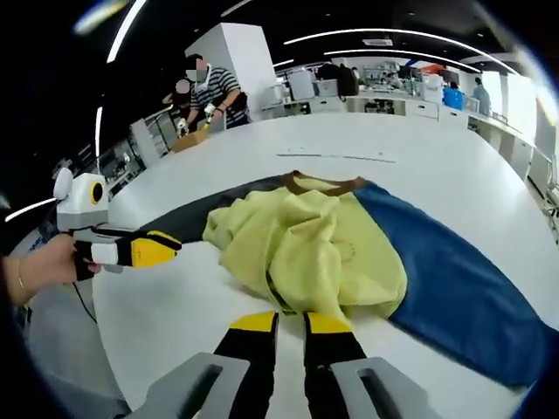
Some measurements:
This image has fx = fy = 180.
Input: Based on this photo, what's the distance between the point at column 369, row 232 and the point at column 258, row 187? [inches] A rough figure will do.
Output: 9 in.
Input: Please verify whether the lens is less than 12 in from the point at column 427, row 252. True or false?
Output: True.
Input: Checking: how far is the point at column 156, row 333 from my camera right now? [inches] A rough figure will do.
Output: 6 in.
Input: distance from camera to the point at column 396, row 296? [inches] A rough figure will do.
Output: 5 in.
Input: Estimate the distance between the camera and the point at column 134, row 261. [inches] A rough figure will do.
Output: 5 in.
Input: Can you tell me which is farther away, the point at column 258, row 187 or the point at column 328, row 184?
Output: The point at column 258, row 187.
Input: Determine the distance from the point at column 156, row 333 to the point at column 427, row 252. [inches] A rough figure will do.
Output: 13 in.
